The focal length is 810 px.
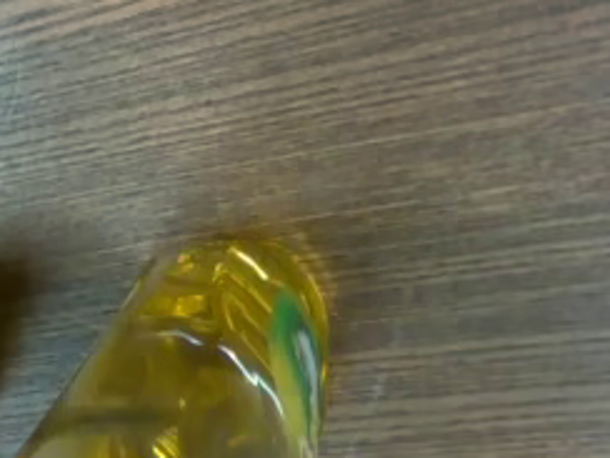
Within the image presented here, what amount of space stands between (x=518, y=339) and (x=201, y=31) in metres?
0.096

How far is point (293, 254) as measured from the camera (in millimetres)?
185

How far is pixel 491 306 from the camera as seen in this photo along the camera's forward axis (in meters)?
0.187

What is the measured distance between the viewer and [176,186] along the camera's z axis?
0.183 meters

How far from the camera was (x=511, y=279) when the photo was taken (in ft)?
0.608

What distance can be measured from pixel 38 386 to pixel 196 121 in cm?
7.8

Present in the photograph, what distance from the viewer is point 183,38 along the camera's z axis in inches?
6.90

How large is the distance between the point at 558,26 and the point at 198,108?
0.073m

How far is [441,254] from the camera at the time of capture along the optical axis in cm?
18.5

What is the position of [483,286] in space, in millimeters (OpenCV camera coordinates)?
(37, 12, 186)

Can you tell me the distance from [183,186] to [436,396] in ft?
0.243

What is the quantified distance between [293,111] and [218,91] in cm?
1.7

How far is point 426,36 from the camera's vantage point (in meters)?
0.174

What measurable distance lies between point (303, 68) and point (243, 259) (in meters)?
0.042

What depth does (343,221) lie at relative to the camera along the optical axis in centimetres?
18.4

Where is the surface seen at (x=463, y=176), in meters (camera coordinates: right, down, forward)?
(0.032, -0.011, 0.181)

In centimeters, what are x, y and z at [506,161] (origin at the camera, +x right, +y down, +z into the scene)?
(4.0, -1.4, 18.0)

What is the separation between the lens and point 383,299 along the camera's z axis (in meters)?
0.187
